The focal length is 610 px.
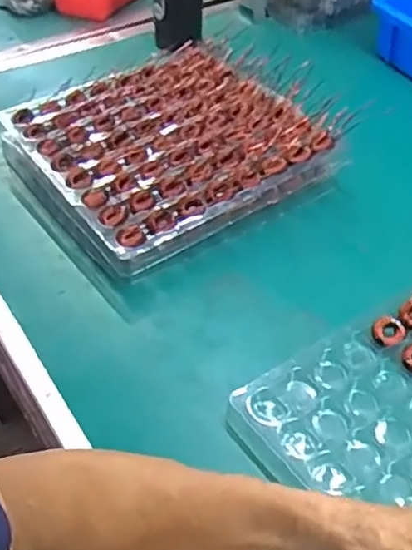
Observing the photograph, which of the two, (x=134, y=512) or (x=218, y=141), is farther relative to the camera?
(x=218, y=141)

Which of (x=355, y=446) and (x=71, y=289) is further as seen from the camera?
(x=71, y=289)

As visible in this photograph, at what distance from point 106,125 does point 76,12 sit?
359 millimetres

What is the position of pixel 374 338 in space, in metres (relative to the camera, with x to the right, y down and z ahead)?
(0.143, 0.054, 0.521)

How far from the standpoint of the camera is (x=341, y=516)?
12.80 inches

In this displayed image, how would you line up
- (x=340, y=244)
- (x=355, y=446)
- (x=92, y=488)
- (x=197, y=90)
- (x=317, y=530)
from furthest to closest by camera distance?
(x=197, y=90)
(x=340, y=244)
(x=355, y=446)
(x=92, y=488)
(x=317, y=530)

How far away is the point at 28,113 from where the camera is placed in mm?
692

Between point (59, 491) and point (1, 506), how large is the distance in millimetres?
34

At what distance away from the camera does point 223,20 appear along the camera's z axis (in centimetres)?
102.8

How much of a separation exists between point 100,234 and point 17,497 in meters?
0.270

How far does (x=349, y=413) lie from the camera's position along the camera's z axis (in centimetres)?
47.8

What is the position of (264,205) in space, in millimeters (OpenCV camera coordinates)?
(59, -71, 628)

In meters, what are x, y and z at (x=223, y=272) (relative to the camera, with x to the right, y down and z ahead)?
(0.016, -0.002, 0.596)

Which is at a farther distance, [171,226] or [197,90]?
[197,90]

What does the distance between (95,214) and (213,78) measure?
253 mm

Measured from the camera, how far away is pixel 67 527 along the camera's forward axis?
0.353 meters

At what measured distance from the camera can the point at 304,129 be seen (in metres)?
0.656

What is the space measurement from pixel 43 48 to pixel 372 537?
2.658 ft

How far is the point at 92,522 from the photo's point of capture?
1.160ft

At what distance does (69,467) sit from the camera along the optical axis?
368 millimetres

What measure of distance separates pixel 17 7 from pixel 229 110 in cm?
50.4

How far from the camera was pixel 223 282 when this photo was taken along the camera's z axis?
585 millimetres

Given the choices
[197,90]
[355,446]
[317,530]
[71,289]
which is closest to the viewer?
[317,530]
